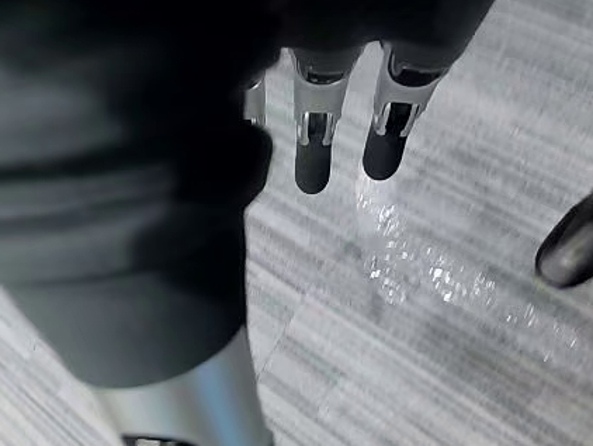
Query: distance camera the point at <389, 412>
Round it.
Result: 59 cm
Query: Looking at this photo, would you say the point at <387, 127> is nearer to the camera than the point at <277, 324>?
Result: yes
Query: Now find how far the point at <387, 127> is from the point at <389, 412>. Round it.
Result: 54 cm
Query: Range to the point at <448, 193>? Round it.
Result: 59 cm
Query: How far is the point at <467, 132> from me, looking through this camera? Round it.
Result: 58 cm
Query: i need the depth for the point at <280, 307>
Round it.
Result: 65 cm
